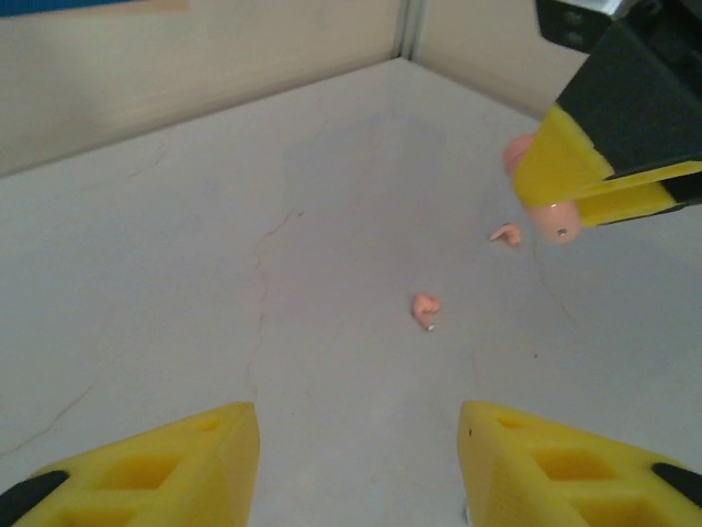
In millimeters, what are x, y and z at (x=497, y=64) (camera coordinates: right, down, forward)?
(235, -320, 690)

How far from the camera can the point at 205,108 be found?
0.579 metres

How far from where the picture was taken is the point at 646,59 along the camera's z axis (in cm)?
14.7

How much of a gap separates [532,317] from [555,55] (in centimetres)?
45.8

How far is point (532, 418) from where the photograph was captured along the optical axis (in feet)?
0.253

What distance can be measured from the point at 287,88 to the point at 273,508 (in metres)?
0.582

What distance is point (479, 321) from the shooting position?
1.171 ft

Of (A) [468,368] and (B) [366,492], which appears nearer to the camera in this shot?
(B) [366,492]

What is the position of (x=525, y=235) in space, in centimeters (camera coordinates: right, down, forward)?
(17.9, -2.8, 44.0)

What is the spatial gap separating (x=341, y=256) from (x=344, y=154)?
17.3 cm

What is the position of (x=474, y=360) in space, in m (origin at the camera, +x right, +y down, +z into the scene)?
(0.094, 0.075, 0.329)

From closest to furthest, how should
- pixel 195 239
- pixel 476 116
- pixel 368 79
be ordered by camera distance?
pixel 195 239 < pixel 476 116 < pixel 368 79

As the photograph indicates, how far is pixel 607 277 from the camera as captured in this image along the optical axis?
40.8 centimetres

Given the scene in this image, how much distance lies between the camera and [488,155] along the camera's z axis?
545 mm

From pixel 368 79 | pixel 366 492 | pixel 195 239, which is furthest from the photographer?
pixel 368 79

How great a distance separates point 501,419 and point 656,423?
30.9 centimetres

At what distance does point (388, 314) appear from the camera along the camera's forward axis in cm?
35.3

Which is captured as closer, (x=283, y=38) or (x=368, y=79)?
(x=283, y=38)

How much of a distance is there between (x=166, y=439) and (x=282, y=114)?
0.551 m

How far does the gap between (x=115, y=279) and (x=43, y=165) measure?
225mm

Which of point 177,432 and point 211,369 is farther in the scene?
point 211,369

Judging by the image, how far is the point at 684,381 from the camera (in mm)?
333

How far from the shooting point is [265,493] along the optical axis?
0.251 metres
